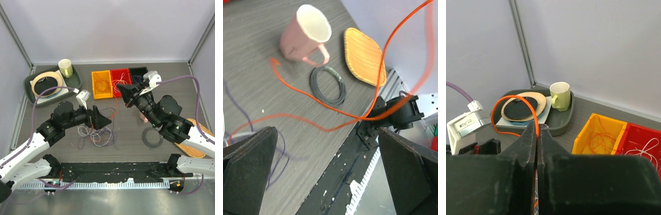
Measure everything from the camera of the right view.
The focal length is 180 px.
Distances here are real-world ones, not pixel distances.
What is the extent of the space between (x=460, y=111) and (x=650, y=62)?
76.2 centimetres

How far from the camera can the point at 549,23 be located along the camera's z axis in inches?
29.51

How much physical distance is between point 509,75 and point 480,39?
23.3 cm

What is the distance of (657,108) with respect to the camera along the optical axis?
26.95 inches

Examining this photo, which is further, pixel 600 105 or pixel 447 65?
pixel 600 105

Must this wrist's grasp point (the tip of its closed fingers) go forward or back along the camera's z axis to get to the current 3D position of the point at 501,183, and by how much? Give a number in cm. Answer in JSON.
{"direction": "back", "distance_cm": 11.6}

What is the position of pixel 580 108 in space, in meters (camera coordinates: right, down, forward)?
(0.118, 0.005, 0.787)

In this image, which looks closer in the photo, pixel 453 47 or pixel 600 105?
pixel 453 47

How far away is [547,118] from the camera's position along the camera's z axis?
2.371 feet

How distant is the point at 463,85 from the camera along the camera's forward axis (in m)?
0.720

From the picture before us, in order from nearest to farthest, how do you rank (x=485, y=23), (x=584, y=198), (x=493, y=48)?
(x=584, y=198) → (x=485, y=23) → (x=493, y=48)

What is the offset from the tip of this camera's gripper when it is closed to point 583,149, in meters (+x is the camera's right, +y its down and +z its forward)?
(0.117, 0.126, 0.463)

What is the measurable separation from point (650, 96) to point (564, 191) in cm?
73.6

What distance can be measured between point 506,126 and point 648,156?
500 mm

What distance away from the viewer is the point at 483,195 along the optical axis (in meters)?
0.029

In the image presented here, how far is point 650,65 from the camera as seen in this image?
0.609 m

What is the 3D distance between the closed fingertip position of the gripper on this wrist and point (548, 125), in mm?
582

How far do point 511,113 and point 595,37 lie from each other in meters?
0.441

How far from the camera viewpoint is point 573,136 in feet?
2.199

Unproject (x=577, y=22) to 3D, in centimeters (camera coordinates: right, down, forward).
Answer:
(9.0, -32.5, 67.1)

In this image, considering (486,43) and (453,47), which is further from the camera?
(486,43)

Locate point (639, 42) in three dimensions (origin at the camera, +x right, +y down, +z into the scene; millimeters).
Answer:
(277, -210, 587)

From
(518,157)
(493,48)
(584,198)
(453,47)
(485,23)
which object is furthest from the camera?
(493,48)

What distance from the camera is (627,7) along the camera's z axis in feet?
1.798

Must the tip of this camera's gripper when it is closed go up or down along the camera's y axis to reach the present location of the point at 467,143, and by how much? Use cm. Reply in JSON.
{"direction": "down", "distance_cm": 3.5}

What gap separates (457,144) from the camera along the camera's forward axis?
23.1 cm

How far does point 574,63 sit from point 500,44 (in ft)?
1.160
